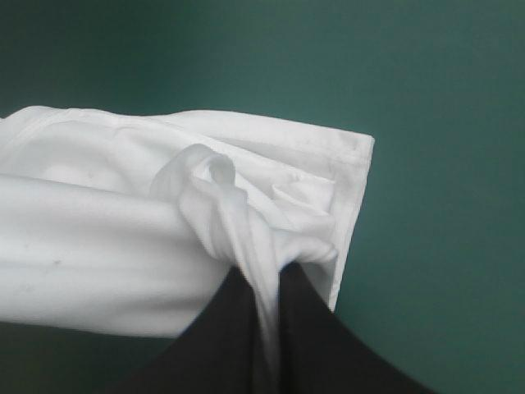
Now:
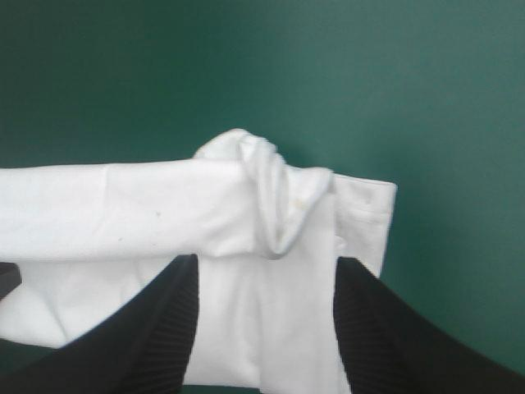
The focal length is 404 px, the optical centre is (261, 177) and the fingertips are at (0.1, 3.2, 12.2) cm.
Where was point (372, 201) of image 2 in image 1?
[357, 148]
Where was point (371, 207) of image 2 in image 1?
[356, 152]
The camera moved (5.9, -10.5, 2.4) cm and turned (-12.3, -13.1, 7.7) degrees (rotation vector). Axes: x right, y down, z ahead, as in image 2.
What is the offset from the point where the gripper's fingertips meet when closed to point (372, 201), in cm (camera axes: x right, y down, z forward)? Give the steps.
Same point in image 1: (357, 148)
Lens distortion: small
Without the rotation = (357, 148) rotated by (12.3, 13.1, -7.7) degrees = (457, 30)
Shift in y = 30 - 201 = -171 px
Pixels from centre = 30 - 177 = -147 px
Depth = (focal length × move down - pixels from centre × move ahead) / shift = (404 × (-10.5) - (-147) × 2.4) / (-171) = (-4242 - (-352.8)) / (-171) = -3889.2 / (-171) = 22.7 cm
Right of the camera = (x - centre x) × depth / focal length = (372 - 261) × 22.7 / 404 = 6.2 cm
Down from the camera = (y - centre y) × depth / focal length = (201 - 177) × 22.7 / 404 = 1.3 cm
Offset = (right, down, depth) - fingertips = (6.2, 1.3, 22.7) - (0.1, 3.2, 12.2) = (6.1, -1.9, 10.5) cm
Is that point where the fingertips would close? no
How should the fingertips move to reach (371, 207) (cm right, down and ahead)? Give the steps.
Same point in image 1: (356, 152)
Lens distortion: small
Without the rotation = (356, 152) rotated by (12.3, 13.1, -7.7) degrees = (456, 35)
Shift in y = 35 - 207 = -172 px
Pixels from centre = 35 - 177 = -142 px
Depth = (focal length × move down - pixels from centre × move ahead) / shift = (404 × (-10.5) - (-142) × 2.4) / (-172) = (-4242 - (-340.8)) / (-172) = -3901.2 / (-172) = 22.7 cm
Right of the camera = (x - centre x) × depth / focal length = (371 - 261) × 22.7 / 404 = 6.2 cm
Down from the camera = (y - centre y) × depth / focal length = (207 - 177) × 22.7 / 404 = 1.7 cm
Offset = (right, down, depth) - fingertips = (6.2, 1.7, 22.7) - (0.1, 3.2, 12.2) = (6.1, -1.5, 10.5) cm
Is that point where the fingertips would close? no
